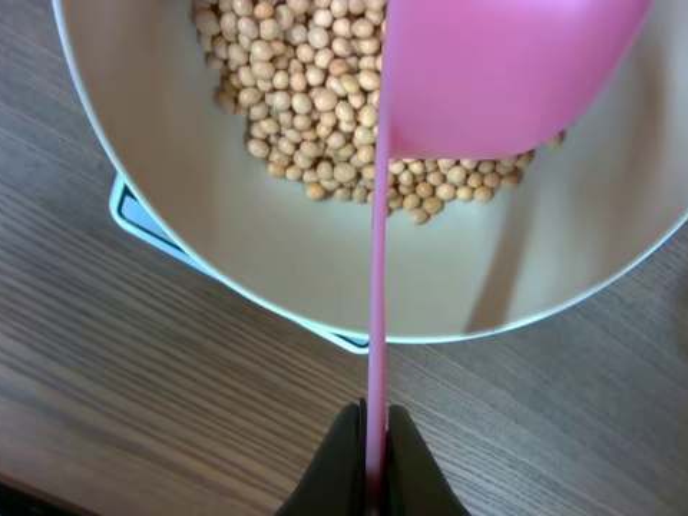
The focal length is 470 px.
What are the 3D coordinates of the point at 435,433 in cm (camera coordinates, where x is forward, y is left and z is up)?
(28.5, -5.7, -10.9)

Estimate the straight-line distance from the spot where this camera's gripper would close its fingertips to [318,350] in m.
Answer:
0.177

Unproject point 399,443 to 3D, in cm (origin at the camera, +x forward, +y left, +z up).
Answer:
(7.4, -0.9, -3.0)

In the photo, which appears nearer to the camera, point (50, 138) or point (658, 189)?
point (658, 189)

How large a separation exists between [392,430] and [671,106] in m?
0.116

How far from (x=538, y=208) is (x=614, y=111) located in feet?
0.124

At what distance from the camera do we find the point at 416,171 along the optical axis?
171mm

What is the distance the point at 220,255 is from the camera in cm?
13.9

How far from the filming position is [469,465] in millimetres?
293

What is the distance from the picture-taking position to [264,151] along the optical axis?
16.9 cm

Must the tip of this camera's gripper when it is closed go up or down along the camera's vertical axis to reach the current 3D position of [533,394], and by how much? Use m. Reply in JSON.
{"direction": "down", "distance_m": 0.046}

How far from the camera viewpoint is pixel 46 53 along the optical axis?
0.219 meters

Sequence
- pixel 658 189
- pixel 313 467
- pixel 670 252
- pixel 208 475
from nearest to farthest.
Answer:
pixel 313 467 → pixel 658 189 → pixel 670 252 → pixel 208 475

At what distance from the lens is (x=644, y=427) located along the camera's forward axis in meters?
0.267

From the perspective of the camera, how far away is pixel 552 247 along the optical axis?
14.1 cm

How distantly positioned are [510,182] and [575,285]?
2.16 inches

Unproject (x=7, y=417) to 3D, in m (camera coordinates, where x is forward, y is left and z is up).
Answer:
(0.320, 0.221, -0.106)

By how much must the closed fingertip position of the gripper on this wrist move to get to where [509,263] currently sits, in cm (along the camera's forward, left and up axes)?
(5.4, -4.8, 3.3)

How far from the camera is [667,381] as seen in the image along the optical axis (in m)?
0.252

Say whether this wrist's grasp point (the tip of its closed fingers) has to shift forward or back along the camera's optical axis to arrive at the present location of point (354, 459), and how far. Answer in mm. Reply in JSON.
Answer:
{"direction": "back", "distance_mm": 24}

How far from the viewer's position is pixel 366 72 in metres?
0.149

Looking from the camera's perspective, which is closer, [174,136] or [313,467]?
[313,467]

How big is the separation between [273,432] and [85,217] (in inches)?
6.58

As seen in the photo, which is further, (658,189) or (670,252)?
(670,252)

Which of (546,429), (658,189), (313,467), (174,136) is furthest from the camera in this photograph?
(546,429)

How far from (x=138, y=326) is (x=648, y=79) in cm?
27.0

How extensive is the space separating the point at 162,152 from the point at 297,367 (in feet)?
0.555
